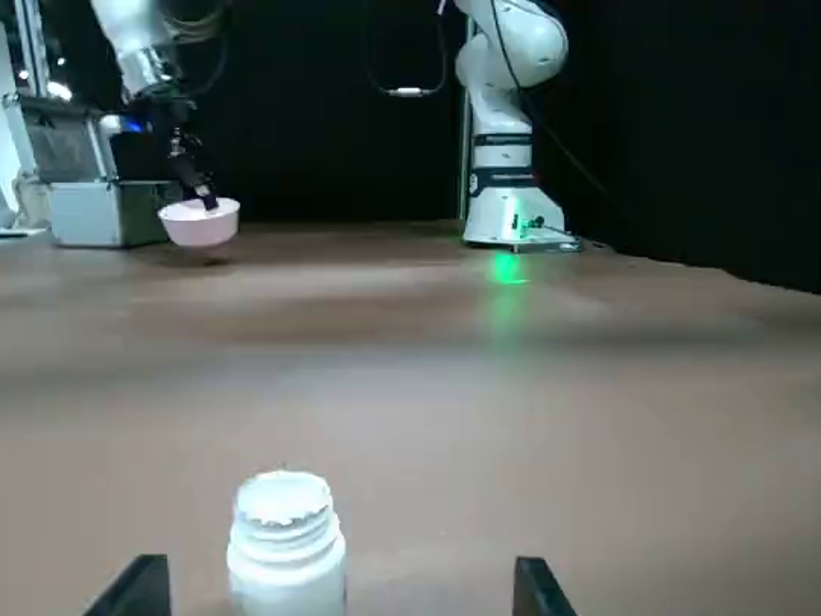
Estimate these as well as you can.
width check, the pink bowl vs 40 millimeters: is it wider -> Yes.
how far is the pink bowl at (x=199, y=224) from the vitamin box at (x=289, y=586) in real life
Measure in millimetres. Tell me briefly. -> About 781 millimeters apart.
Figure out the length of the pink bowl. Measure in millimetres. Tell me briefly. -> 106 millimeters end to end.
